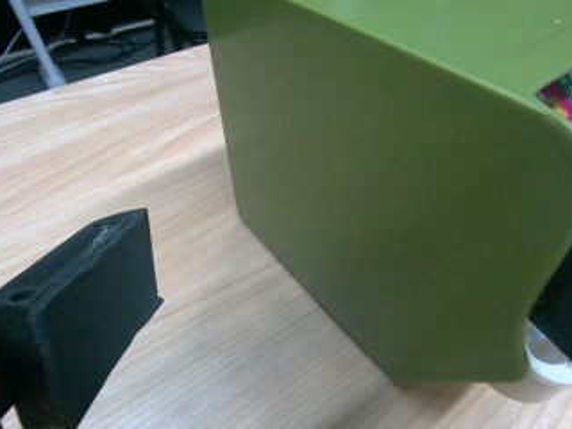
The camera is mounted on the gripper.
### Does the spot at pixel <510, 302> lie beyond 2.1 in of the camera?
yep

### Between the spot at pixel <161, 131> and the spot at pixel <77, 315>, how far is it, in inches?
9.3 in

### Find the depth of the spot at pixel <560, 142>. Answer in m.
0.061 m

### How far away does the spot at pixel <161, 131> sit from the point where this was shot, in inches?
11.1 in

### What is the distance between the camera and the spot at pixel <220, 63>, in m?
0.150 m

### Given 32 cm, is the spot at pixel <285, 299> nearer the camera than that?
yep

